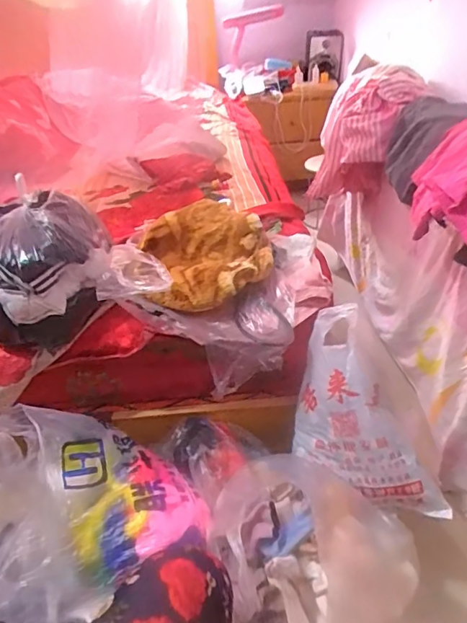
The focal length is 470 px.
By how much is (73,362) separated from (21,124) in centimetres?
93.5

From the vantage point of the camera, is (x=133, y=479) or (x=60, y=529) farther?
(x=133, y=479)

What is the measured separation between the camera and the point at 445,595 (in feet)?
2.86

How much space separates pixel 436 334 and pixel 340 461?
1.608 feet

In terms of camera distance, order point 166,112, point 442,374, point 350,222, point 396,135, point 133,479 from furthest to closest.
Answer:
1. point 166,112
2. point 350,222
3. point 396,135
4. point 442,374
5. point 133,479

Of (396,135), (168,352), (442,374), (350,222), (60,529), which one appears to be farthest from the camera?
(350,222)

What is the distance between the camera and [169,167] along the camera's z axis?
4.533ft

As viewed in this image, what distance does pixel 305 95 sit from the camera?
2.67m

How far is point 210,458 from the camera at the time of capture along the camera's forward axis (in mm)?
859

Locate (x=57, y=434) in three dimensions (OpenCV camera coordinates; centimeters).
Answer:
(-28.4, 19.8, 76.5)

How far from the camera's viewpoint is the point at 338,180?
5.051 ft

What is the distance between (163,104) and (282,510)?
1.69 meters

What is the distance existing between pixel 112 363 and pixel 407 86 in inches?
45.54

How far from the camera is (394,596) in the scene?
2.225ft

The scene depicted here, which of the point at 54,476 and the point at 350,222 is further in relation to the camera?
the point at 350,222

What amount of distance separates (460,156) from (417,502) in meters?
0.58

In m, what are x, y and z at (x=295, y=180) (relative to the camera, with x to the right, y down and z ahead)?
(0.344, -0.721, 2.615)

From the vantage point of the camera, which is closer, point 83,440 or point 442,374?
point 83,440

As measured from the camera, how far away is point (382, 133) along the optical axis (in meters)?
1.31

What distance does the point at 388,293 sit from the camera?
4.721 feet

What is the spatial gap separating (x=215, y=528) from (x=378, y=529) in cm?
25.4

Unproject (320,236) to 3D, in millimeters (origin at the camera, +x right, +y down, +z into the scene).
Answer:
(372, -320, 2033)

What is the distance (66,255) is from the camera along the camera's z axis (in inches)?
31.55
